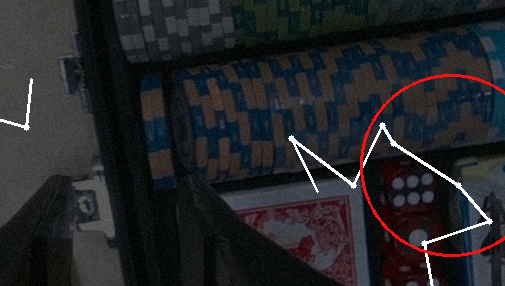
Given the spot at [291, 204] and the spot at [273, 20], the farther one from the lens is the spot at [291, 204].
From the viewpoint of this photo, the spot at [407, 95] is 19.6 cm away.
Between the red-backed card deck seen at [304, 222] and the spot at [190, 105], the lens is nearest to the spot at [190, 105].
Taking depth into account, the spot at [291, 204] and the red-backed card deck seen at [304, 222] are 0.8 cm apart.
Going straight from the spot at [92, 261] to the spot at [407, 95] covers 13.6 cm.
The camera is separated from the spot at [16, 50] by 21.9 cm.
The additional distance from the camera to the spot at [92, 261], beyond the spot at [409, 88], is 4.7 cm.
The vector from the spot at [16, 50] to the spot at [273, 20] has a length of 10.0 cm.
